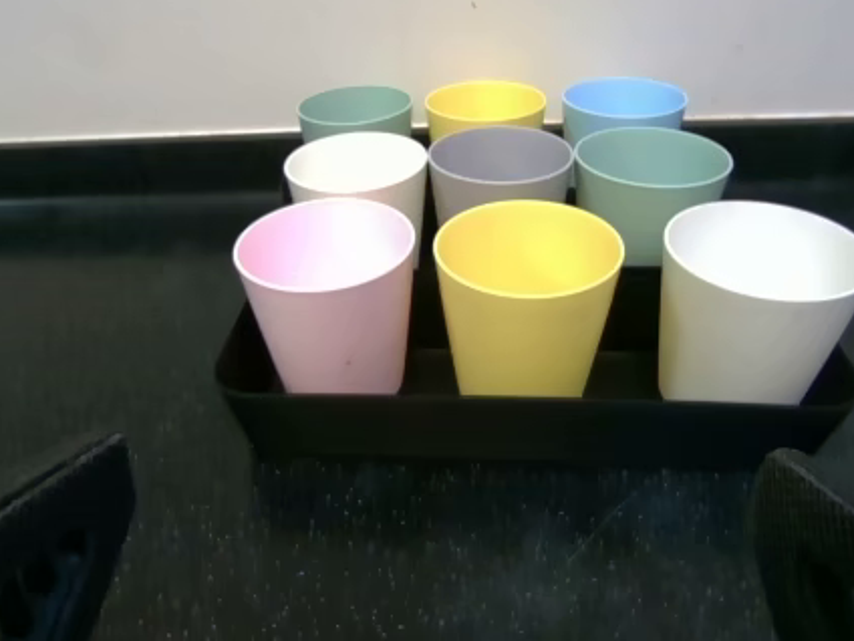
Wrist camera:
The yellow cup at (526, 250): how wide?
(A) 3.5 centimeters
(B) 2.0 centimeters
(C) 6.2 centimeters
(C)

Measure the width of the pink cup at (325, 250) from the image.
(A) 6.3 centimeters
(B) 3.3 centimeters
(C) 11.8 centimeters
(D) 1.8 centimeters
(A)

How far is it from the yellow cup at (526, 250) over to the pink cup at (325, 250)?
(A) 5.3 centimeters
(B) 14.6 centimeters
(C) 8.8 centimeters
(C)

